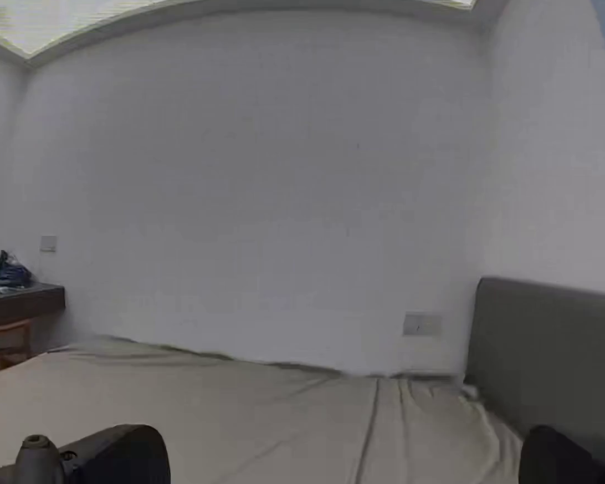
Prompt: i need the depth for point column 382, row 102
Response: 4.7 feet.

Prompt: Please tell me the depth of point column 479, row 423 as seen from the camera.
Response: 2.8 feet.

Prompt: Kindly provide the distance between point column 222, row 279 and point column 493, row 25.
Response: 6.5 feet.

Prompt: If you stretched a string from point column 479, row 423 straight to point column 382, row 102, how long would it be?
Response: 4.8 feet.

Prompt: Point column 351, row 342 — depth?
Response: 4.6 feet.

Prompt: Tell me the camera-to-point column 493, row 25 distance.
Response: 4.2 feet.

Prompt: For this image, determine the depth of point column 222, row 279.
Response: 4.8 feet.

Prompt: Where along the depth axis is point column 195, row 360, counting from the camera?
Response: 4.5 feet.

